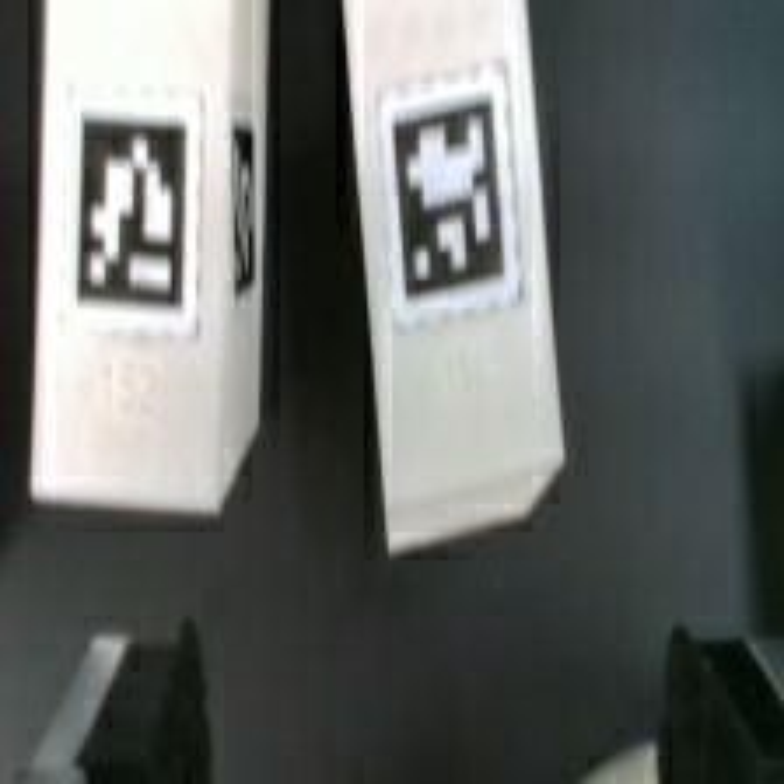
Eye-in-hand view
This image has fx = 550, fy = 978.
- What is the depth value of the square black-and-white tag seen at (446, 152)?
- I'd estimate 10.8 centimeters.
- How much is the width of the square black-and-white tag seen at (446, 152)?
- About 2.5 centimeters across.
